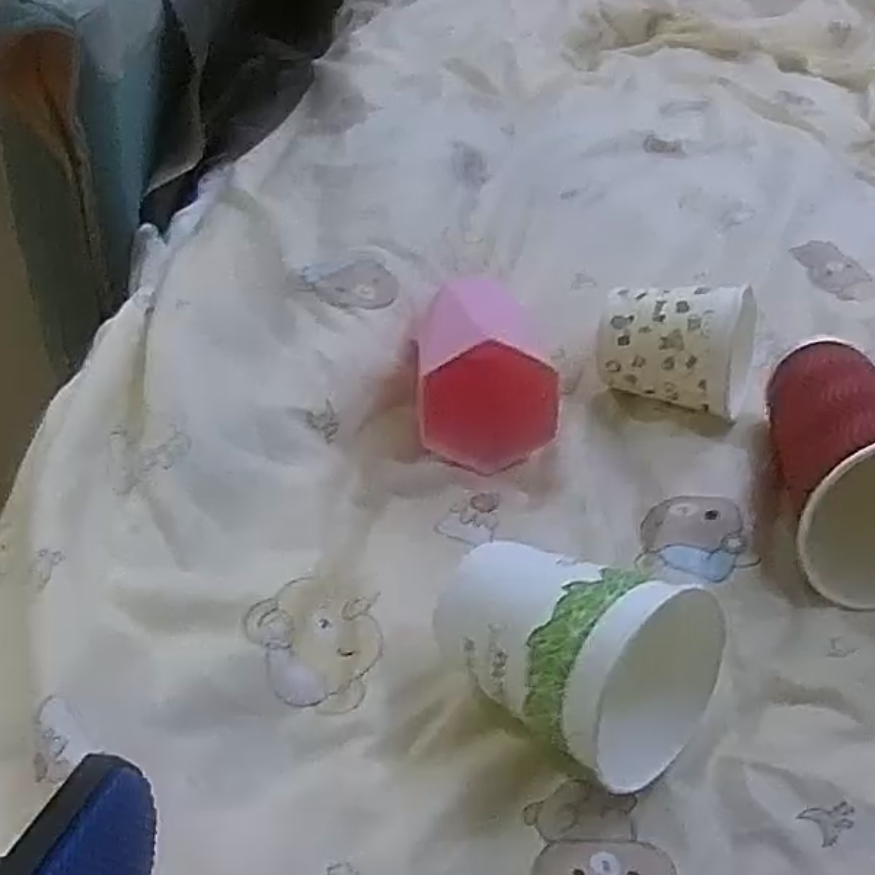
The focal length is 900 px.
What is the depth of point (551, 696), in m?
0.27
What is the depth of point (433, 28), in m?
0.86
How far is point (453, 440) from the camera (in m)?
0.40
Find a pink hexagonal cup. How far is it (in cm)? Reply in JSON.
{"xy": [488, 380], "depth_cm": 38.8}
